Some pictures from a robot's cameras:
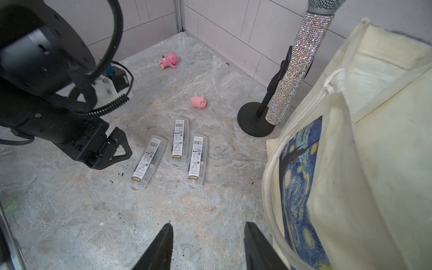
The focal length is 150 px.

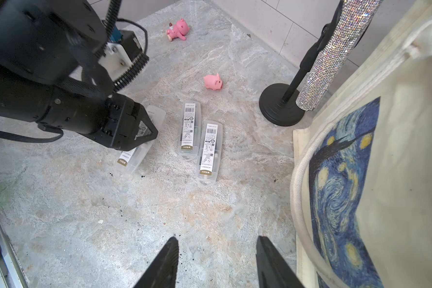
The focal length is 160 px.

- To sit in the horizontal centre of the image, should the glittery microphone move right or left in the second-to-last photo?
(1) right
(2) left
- 2
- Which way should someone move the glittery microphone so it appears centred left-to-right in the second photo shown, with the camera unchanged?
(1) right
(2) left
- 2
